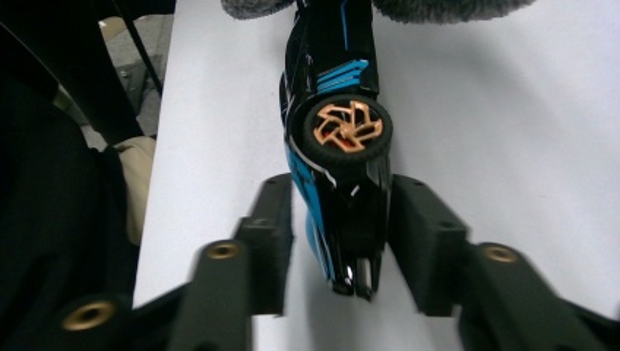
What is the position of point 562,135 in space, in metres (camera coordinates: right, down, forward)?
(0.114, -0.018, 0.142)

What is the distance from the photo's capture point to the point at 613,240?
0.381ft

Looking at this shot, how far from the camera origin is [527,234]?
0.122 meters

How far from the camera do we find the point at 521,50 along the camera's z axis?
172mm

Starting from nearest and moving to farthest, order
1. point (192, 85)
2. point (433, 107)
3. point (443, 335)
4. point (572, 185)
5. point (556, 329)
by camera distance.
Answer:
point (556, 329), point (443, 335), point (572, 185), point (433, 107), point (192, 85)

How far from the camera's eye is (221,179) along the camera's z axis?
156mm

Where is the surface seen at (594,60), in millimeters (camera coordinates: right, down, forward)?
(145, -58, 161)

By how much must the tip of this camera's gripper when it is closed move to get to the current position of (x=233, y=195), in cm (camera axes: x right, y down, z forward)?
(-4.5, 0.3, 3.8)

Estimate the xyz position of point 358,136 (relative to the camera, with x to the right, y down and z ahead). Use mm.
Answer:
(13, -10, 83)

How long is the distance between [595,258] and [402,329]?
2.94 inches

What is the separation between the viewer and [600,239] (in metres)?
0.117

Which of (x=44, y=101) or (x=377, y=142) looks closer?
(x=377, y=142)

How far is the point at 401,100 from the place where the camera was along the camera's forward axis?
16.7 cm

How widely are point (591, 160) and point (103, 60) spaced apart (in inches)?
19.19

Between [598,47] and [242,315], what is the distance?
0.217 meters

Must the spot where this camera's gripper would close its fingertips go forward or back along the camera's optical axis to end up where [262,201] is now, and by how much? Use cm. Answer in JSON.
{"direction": "back", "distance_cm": 2.3}

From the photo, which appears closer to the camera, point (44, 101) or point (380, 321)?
point (380, 321)

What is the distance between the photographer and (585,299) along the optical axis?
0.353 ft

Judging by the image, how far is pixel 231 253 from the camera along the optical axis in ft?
0.224

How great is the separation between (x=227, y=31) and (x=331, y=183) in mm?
185

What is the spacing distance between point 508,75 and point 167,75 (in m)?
0.200

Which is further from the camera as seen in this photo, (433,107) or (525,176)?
(433,107)

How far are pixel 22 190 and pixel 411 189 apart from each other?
0.817 feet

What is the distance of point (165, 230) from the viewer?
14.6 cm

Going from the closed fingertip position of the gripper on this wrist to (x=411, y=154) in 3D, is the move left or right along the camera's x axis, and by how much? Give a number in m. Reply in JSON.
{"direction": "right", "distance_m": 0.039}

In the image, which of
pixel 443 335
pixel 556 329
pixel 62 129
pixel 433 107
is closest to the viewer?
pixel 556 329

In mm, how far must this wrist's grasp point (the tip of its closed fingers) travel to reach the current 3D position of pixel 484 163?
75
